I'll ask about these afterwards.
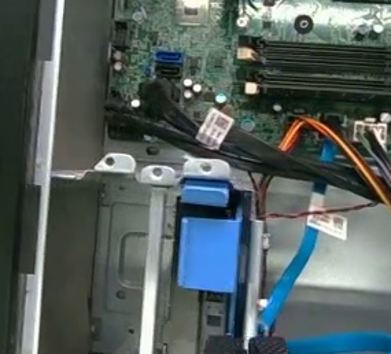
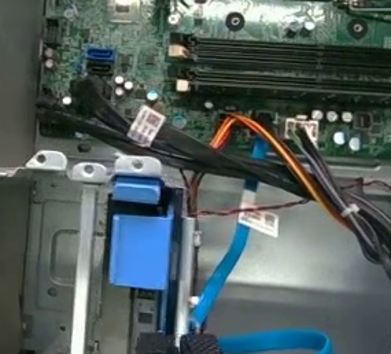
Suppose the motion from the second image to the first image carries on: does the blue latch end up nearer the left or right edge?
Right
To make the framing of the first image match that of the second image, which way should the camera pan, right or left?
Right
